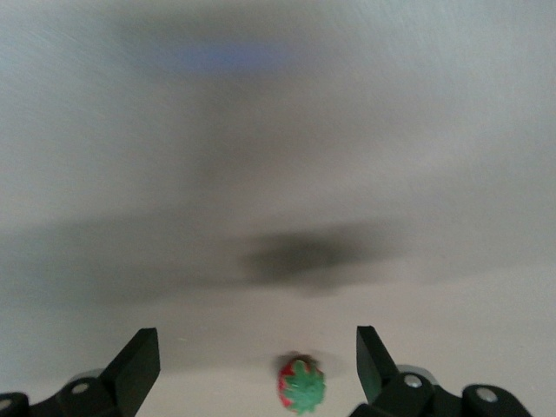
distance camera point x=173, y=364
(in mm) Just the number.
233
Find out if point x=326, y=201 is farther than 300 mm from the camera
Nope
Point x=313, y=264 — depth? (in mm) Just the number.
182
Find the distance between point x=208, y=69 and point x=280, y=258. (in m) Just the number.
0.099
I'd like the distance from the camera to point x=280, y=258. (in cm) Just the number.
18.1
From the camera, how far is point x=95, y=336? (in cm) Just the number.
22.1
